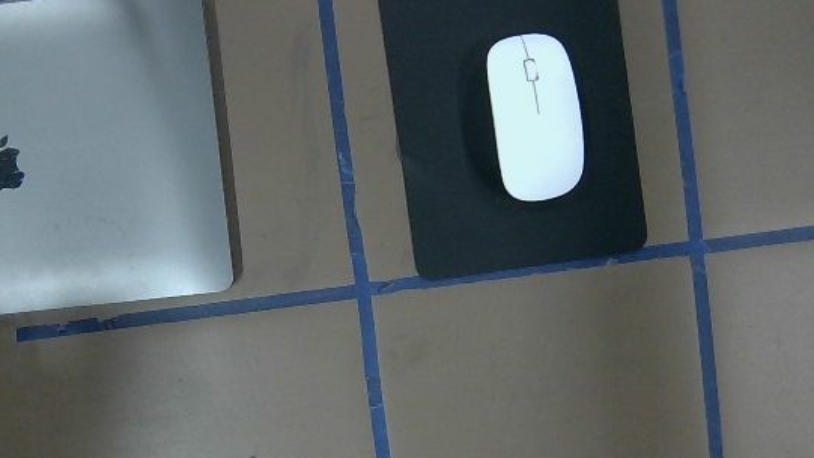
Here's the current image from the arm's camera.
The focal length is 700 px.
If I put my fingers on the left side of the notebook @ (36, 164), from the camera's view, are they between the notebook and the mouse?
no
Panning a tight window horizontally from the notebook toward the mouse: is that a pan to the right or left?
right
